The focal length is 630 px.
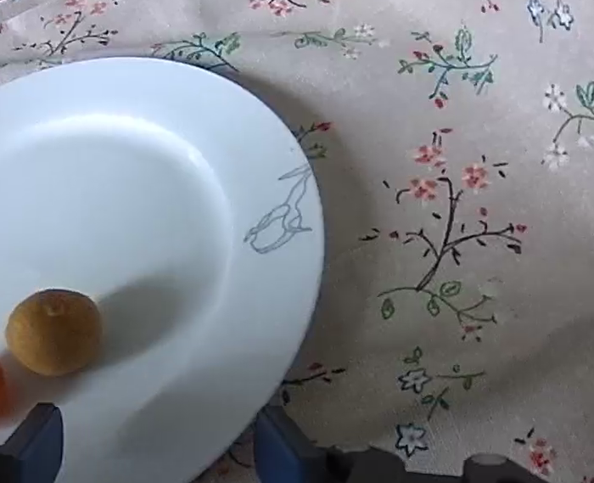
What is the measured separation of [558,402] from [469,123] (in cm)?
11.1

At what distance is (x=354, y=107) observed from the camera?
24.6 cm

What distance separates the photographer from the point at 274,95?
252mm

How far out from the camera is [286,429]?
119 mm

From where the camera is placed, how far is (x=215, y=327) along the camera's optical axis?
0.188m

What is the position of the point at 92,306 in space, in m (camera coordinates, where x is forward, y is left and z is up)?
(0.184, 0.062, -0.020)

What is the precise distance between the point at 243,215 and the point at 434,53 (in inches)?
4.32

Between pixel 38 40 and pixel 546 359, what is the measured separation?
10.99 inches

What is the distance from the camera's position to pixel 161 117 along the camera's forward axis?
0.241 meters

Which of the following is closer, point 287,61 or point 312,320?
point 312,320

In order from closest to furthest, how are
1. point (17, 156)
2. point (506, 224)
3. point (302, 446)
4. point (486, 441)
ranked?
point (302, 446) → point (486, 441) → point (506, 224) → point (17, 156)

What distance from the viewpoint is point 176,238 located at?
8.40 inches

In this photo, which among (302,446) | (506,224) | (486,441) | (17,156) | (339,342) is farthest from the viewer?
(17,156)

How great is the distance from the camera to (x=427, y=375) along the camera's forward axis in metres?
0.179

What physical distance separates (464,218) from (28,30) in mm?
245

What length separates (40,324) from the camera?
0.170 meters

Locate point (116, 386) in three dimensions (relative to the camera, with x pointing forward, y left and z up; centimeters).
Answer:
(18.1, 5.4, -4.4)

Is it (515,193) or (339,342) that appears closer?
(339,342)

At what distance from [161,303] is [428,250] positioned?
8.9 cm

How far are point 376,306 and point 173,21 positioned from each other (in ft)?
0.585

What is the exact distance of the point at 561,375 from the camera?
175 mm

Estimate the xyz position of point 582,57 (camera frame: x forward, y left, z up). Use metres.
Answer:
(0.191, -0.099, 0.061)

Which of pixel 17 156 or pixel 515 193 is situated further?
pixel 17 156
